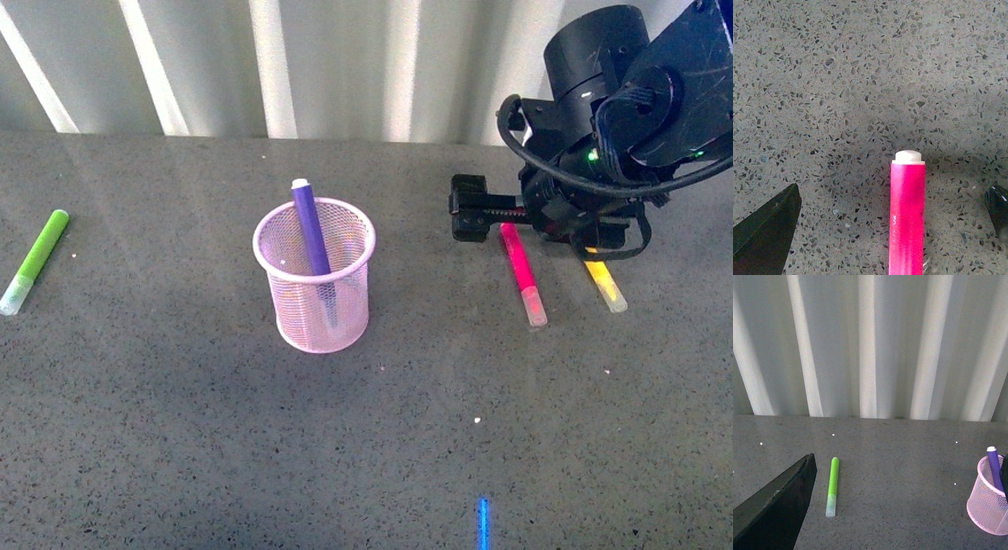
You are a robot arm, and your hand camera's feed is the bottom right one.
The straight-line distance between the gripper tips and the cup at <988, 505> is 12.3 inches.
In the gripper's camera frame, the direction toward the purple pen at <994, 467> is down.
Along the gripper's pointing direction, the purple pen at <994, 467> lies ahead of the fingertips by 8.0 inches.
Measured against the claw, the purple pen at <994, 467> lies right.
